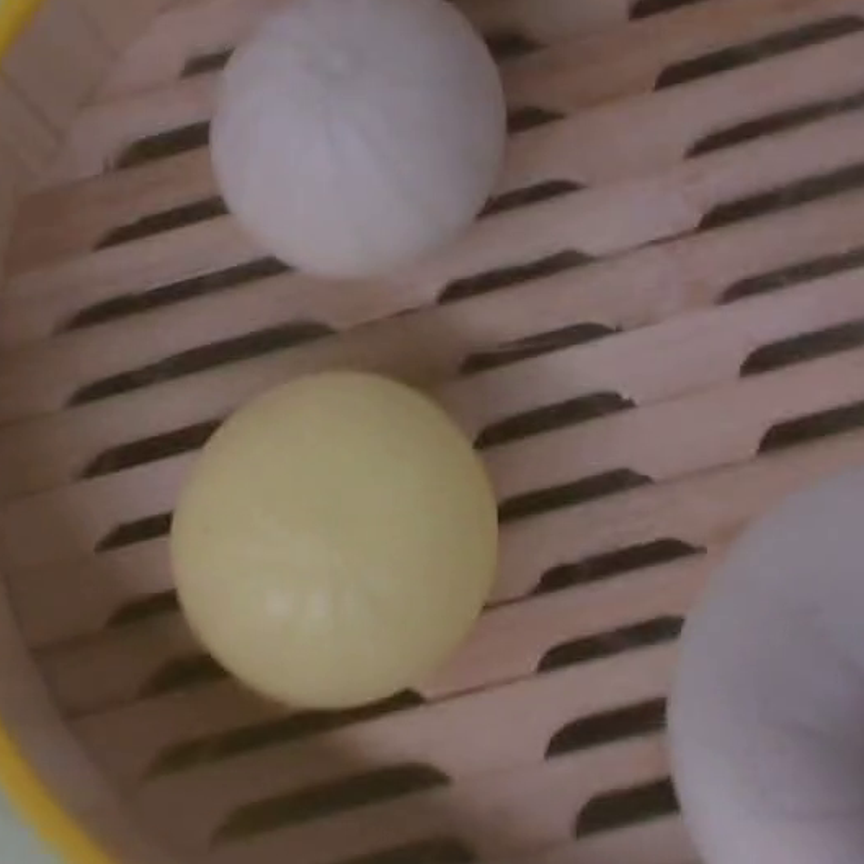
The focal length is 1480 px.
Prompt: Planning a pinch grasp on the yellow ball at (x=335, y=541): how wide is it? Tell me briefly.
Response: Best guess: 5.4cm.

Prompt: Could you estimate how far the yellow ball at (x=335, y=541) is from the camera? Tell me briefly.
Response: Roughly 23.0cm.

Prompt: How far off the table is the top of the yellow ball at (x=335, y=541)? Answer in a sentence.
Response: Its top is 6.5cm up.

